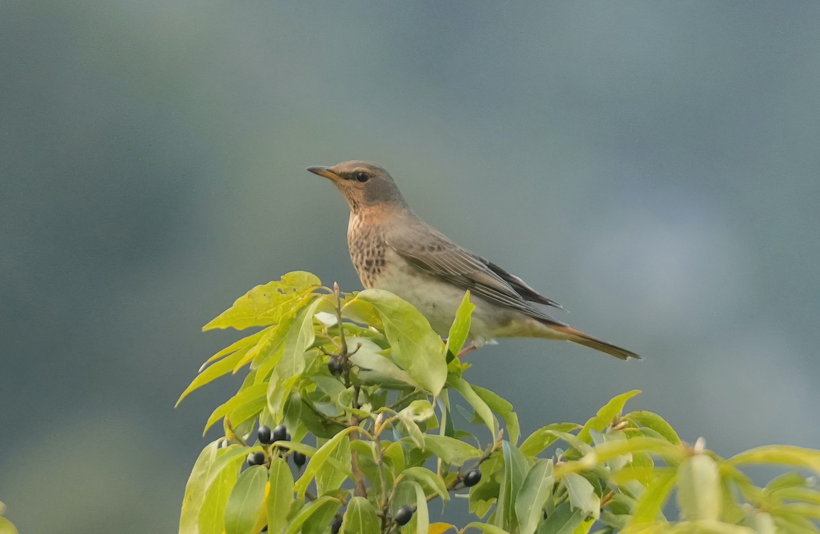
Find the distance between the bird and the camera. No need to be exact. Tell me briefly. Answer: Estimated at 86 cm.
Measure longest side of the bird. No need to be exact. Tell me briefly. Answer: My estimate is 23 cm.
